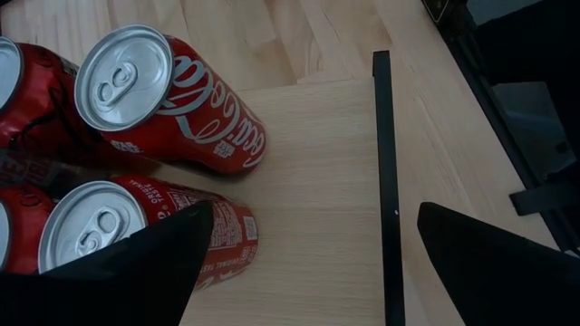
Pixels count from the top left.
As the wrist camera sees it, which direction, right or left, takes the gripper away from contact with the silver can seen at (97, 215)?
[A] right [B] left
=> [A]
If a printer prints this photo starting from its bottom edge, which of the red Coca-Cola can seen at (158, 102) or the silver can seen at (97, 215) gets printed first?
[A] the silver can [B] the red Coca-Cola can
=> [A]
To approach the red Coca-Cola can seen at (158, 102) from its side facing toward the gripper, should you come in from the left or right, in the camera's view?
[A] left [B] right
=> [B]
